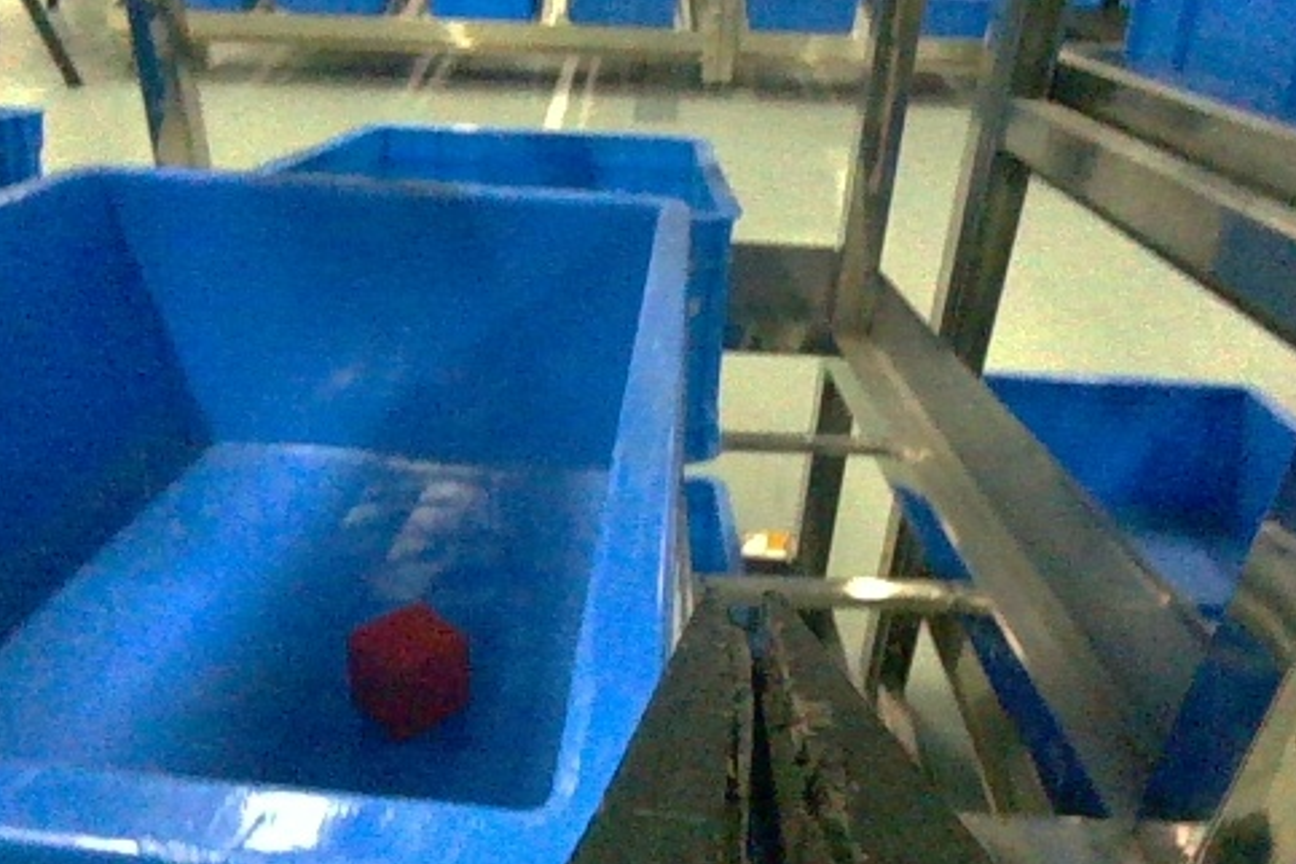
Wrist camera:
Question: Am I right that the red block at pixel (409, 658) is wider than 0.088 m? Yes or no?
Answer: No.

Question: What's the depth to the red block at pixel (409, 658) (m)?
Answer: 0.424 m.

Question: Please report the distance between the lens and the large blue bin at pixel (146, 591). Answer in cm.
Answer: 51.8 cm.

